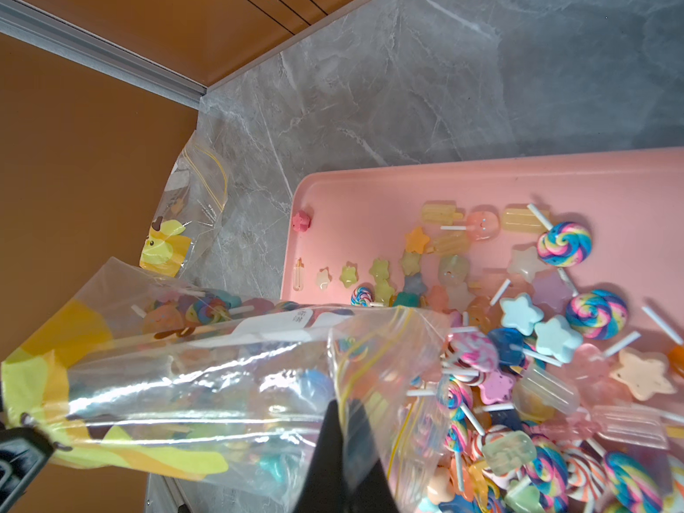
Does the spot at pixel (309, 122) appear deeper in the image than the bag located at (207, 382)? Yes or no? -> Yes.
